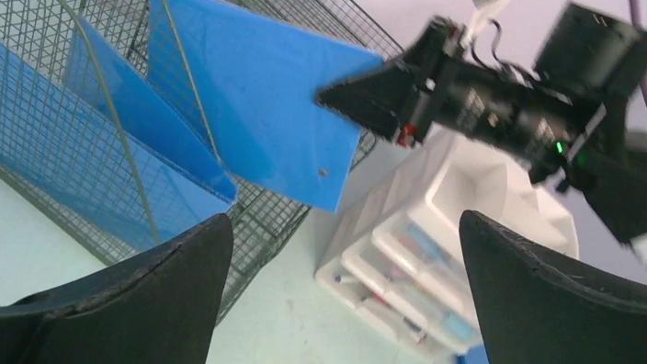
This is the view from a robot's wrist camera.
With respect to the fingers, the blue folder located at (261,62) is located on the left.
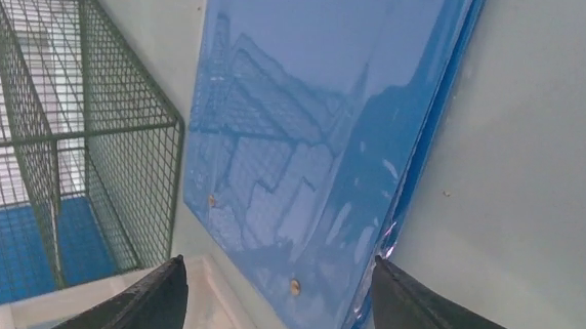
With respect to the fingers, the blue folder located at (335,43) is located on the right.
